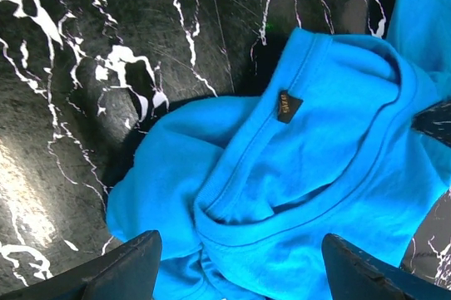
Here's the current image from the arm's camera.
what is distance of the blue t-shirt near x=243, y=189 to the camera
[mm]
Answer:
Looks like 194 millimeters.
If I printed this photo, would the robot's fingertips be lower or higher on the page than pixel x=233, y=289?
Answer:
The robot's fingertips are higher in the photo.
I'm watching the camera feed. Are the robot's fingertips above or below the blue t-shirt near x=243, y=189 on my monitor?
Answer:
In the image, the robot's fingertips are below the blue t-shirt near x=243, y=189.
